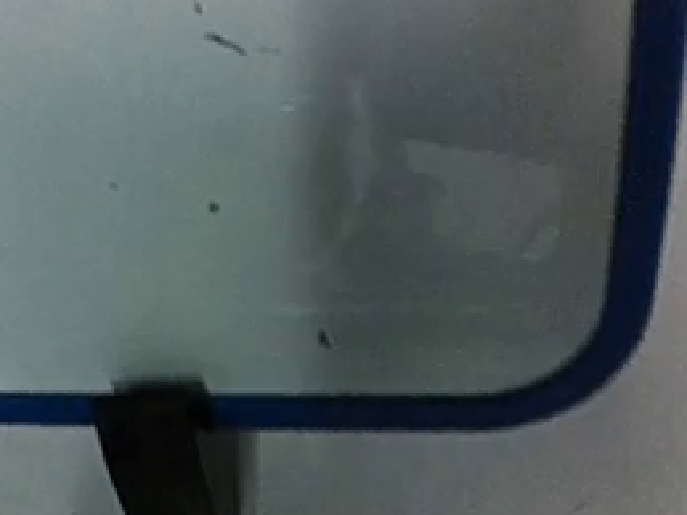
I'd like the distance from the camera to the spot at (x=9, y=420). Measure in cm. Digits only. 15.2
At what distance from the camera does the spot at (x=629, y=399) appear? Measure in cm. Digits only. 14.6
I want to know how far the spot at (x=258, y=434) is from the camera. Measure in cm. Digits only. 14.8
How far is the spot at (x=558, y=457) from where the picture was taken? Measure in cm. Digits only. 14.3
